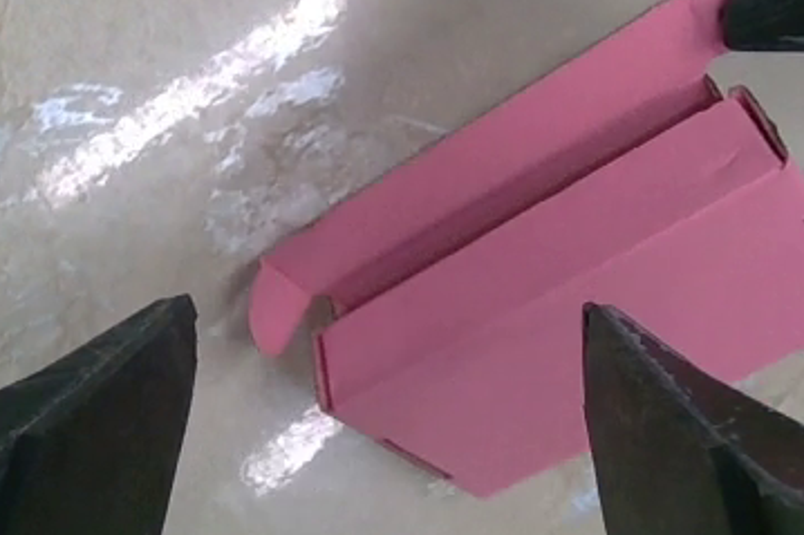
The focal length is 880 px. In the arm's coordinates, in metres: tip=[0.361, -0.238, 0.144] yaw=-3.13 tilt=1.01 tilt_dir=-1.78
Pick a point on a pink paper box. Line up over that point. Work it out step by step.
Pink paper box: pixel (646, 193)
Going straight down, the gripper lands at: (284, 305)
Offset right in the picture ≈ 0.070 m
Offset up in the picture ≈ 0.026 m
Picture right, in the arm's axes = (cos(yaw), sin(yaw)) = (cos(-3.13), sin(-3.13)) = (-1.000, -0.012)
Picture up, in the arm's axes = (-sin(yaw), cos(yaw)) = (0.012, -1.000)
Move = offset right · picture right + offset up · picture up = 0.070 · (-1.000, -0.012) + 0.026 · (0.012, -1.000) = (-0.070, -0.027) m
New position = tip + move = (0.361, -0.238) + (-0.070, -0.027) = (0.291, -0.265) m
Distance to move = √((-0.070)² + (-0.027)²) = 0.075 m
Lined up before moving (within 0.02 m)? 0.075 ≥ 0.02, so no
